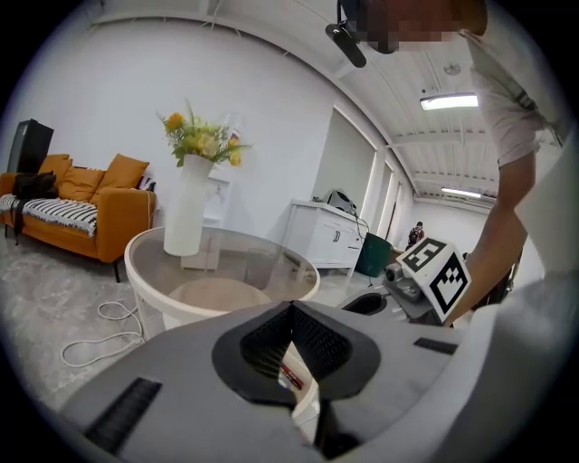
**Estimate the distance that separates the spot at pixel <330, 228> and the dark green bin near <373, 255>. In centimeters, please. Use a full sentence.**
The 3D distance between the spot at pixel <330, 228> and the dark green bin near <373, 255> comes to 112 cm.

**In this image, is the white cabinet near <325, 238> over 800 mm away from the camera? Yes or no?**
yes

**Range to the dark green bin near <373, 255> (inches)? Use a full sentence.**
The dark green bin near <373, 255> sits 76 in from the camera.

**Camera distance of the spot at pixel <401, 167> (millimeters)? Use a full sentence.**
From where the picture was taken, the spot at pixel <401, 167> is about 2940 mm away.

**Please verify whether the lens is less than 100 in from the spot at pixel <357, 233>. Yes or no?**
yes

